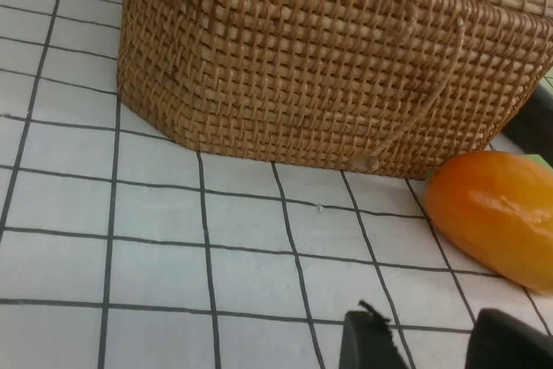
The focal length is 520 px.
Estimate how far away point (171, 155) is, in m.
0.32
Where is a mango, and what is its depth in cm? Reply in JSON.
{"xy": [509, 221], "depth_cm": 28.2}
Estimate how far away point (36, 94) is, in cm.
32.2
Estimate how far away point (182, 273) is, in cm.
25.8
